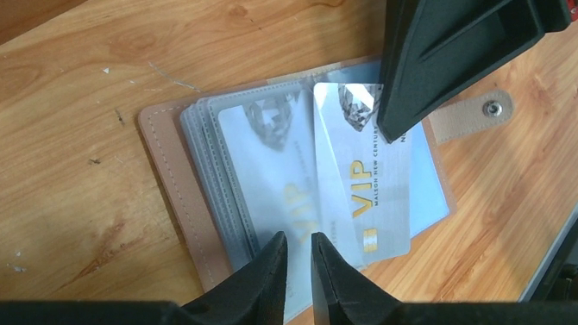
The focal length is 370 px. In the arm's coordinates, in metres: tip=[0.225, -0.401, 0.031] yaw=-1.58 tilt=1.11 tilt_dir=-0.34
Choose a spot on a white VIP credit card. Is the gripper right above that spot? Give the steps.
White VIP credit card: at (371, 170)
Where the gripper would land: (286, 237)
Offset right in the image ≈ 0.046 m
Offset up in the image ≈ 0.034 m
Image right, in the arm's axes = (cos(yaw), sin(yaw)) = (cos(-1.58), sin(-1.58)) = (-0.009, -1.000)
Image up, in the arm's axes = (-sin(yaw), cos(yaw)) = (1.000, -0.009)
Move = offset right × image right + offset up × image up = 0.046 × (-0.009, -1.000) + 0.034 × (1.000, -0.009) = (0.034, -0.046) m
New position = tip + move = (0.225, -0.401) + (0.034, -0.046) = (0.259, -0.447) m
Distance to move = √(0.034² + (-0.046)²) = 0.057 m
Lined up (within 0.02 m)? 0.057 ≥ 0.02, so no
